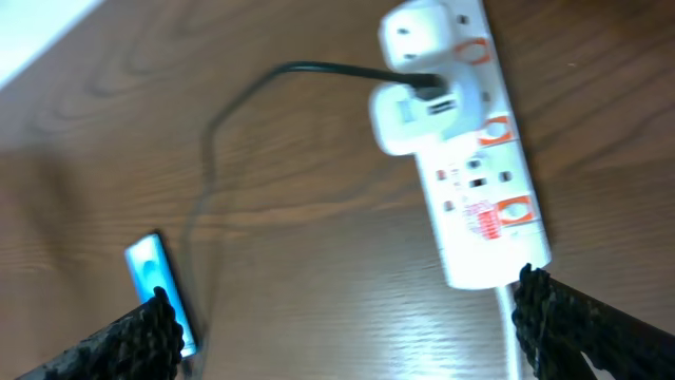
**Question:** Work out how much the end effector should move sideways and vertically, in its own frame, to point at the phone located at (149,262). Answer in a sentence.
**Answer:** Shift 23.8 centimeters to the left and 19.4 centimeters down.

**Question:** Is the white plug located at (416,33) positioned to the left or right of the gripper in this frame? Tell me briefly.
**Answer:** right

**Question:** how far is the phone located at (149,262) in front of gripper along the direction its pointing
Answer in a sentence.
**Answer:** That'd be 28.2 centimeters.

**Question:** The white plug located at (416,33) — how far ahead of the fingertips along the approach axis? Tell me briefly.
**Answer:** 19.1 centimeters ahead.

